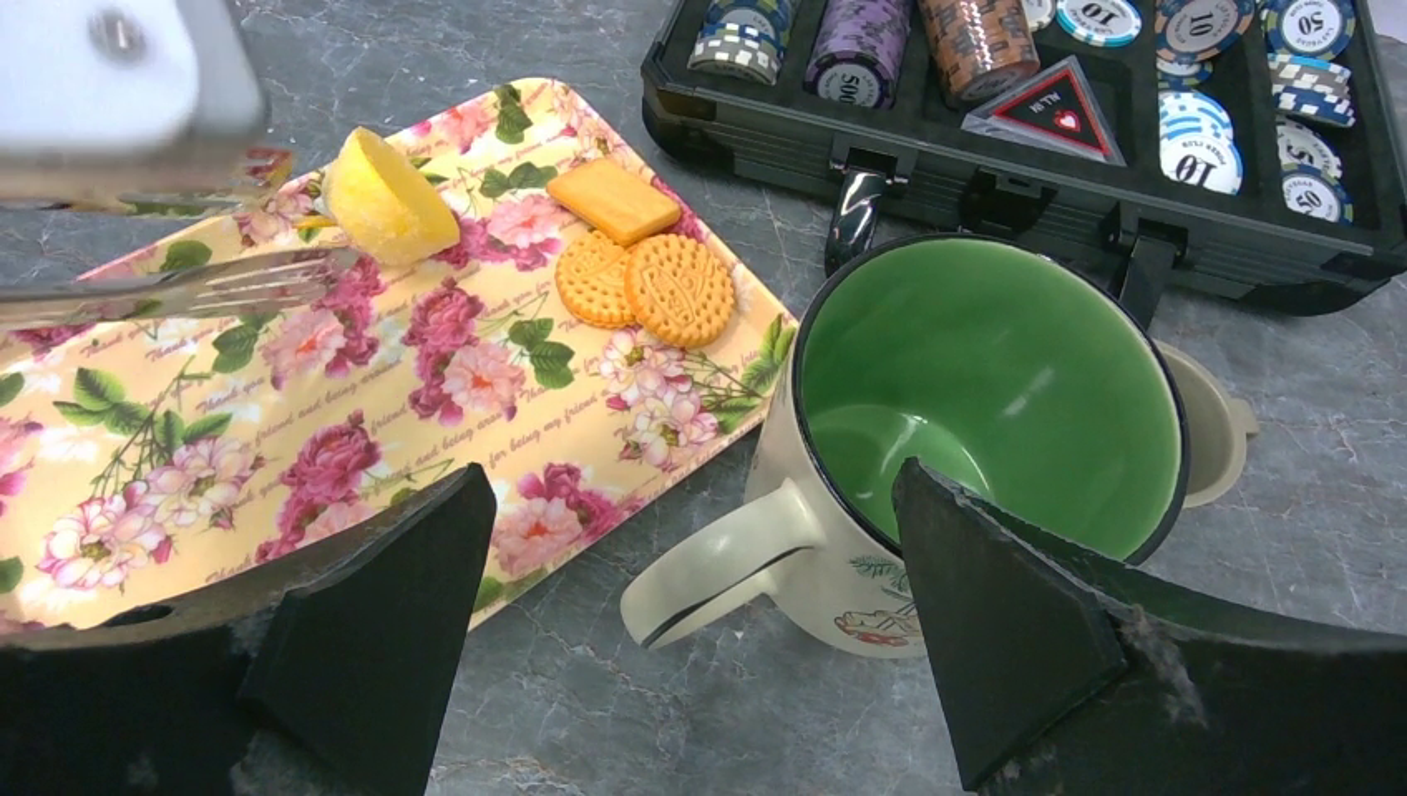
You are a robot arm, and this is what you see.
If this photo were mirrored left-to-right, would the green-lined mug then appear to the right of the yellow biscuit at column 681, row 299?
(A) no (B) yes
A

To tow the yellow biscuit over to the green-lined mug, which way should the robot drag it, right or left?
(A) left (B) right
B

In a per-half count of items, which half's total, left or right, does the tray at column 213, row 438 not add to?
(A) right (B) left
A

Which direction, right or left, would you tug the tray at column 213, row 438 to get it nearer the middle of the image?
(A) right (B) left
A

